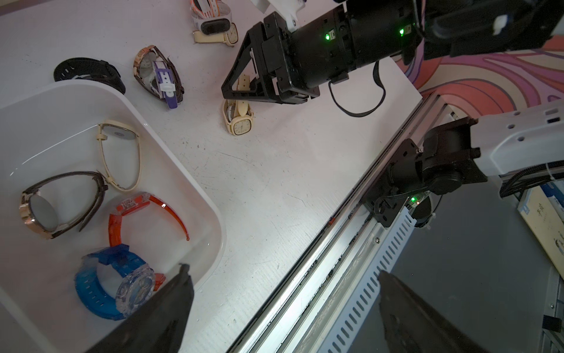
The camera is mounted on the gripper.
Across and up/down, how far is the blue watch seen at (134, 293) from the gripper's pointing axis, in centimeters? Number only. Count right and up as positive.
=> -14.8, -9.9
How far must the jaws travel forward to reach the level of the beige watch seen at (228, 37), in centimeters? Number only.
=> 33.6
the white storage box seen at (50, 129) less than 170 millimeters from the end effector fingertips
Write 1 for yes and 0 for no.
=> 0
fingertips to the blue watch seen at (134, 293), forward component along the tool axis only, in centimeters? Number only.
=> 6.2
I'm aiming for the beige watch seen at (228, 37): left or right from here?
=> left
